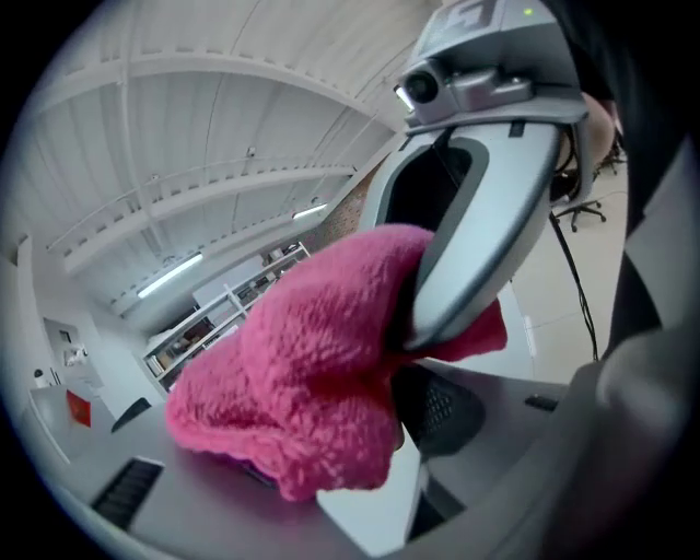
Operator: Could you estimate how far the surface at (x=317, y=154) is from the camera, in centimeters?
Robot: 264.1
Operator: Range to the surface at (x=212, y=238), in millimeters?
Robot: 2590
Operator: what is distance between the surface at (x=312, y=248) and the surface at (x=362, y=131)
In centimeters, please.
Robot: 433.4
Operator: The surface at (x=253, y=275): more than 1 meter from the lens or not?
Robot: Yes.
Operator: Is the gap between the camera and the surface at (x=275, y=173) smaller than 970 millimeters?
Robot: No.
